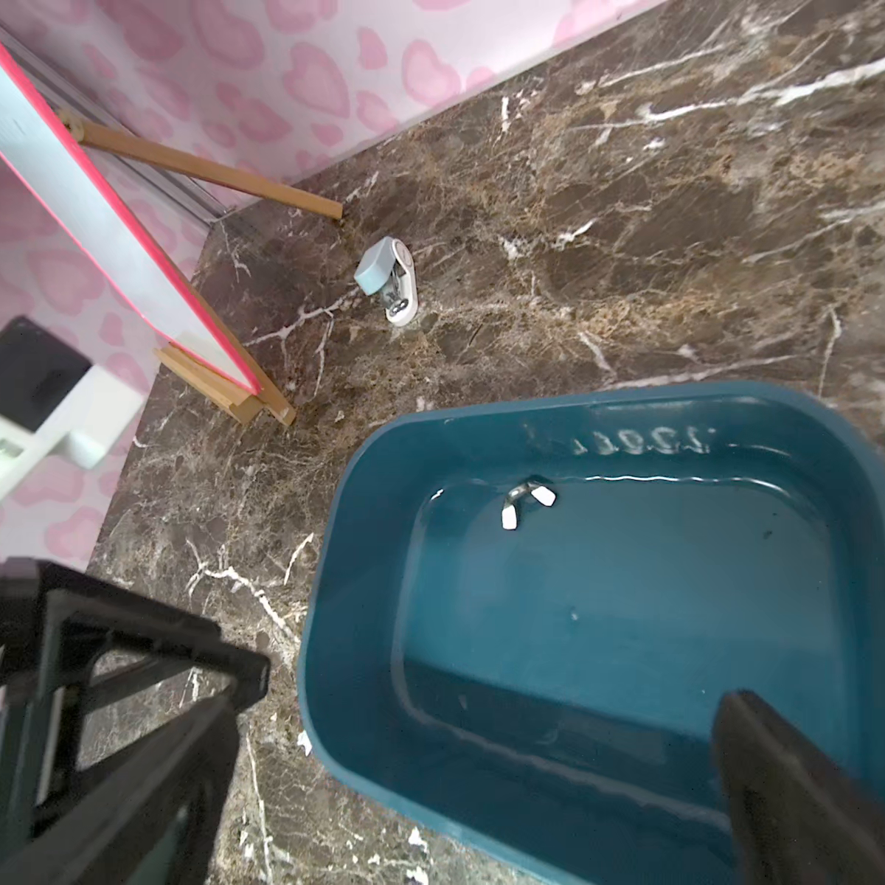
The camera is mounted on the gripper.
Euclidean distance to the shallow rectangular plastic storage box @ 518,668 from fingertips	173 millimeters
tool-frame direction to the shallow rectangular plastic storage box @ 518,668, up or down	down
